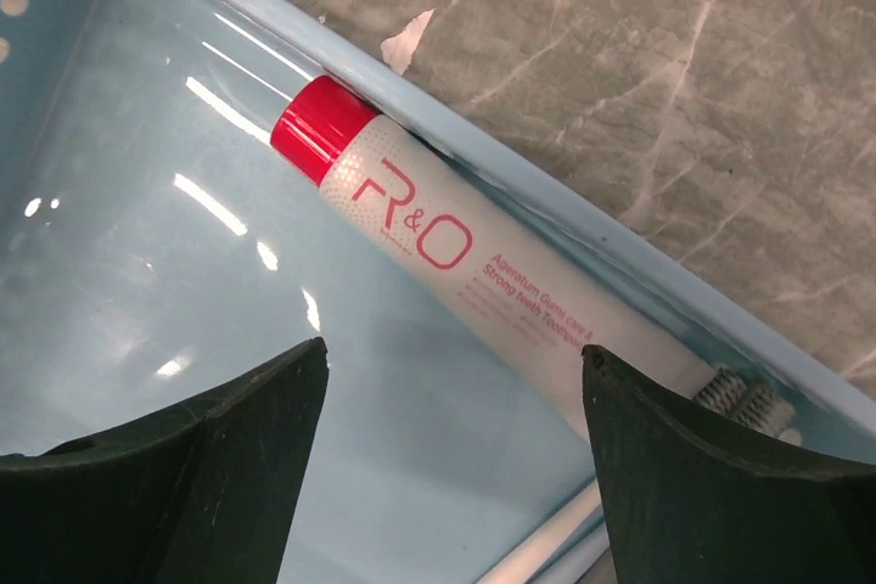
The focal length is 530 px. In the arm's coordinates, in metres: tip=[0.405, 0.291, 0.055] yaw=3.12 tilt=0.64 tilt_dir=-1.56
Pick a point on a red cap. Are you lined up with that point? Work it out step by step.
Red cap: pixel (326, 116)
Where the gripper would land if lowered vertically: (458, 317)
Error right in the picture ~ -0.033 m
Error up in the picture ~ 0.065 m
Picture right, in the arm's axes = (cos(yaw), sin(yaw)) = (cos(3.12), sin(3.12)) = (-1.000, 0.022)
Picture up, in the arm's axes = (-sin(yaw), cos(yaw)) = (-0.022, -1.000)
Move = error right * picture right + error up * picture up = -0.033 * (-1.000, 0.022) + 0.065 * (-0.022, -1.000) = (0.032, -0.066) m
Goal = tip + move = (0.405, 0.291) + (0.032, -0.066) = (0.437, 0.225) m
Distance to move = sqrt(0.032**2 + (-0.066)**2) = 0.073 m
Lined up (within 0.02 m)? 0.073 >= 0.02, so no
